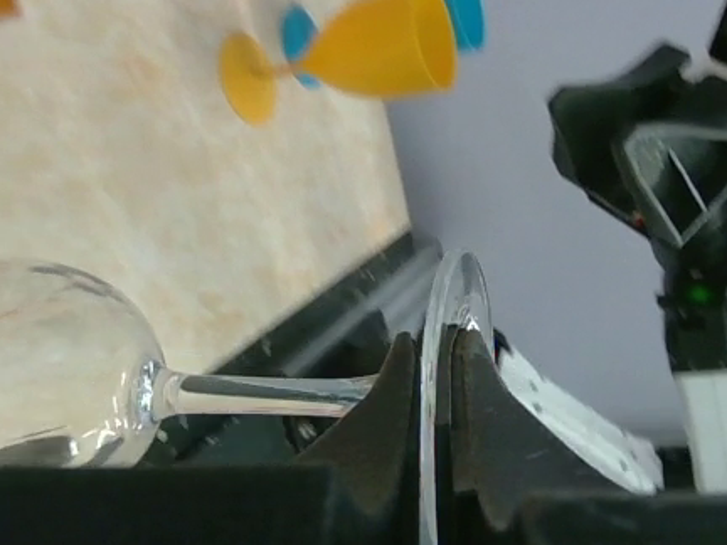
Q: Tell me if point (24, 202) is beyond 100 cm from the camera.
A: No.
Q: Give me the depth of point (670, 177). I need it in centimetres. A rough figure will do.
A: 35 cm.
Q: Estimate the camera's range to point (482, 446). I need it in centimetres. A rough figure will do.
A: 8 cm.
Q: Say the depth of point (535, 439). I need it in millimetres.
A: 87 mm.
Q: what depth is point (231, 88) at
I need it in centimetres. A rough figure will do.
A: 58 cm.
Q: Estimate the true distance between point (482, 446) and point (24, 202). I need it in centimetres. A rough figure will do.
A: 38 cm.
